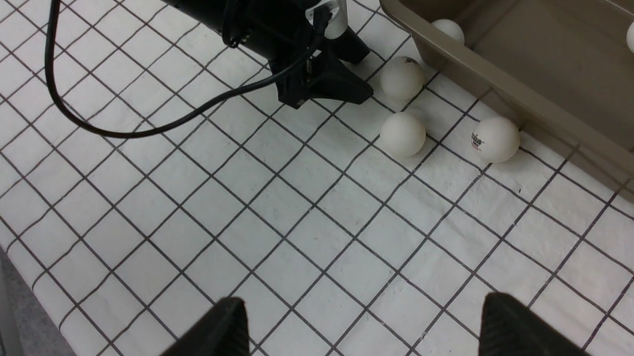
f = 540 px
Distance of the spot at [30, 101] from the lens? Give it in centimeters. around 48.2 centimetres
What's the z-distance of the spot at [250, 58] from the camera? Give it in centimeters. around 47.5 centimetres
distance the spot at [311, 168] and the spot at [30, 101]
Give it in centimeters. around 25.8 centimetres
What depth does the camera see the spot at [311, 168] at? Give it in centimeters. around 42.2 centimetres
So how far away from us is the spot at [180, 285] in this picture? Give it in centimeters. around 39.3 centimetres
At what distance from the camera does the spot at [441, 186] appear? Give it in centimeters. around 40.5 centimetres
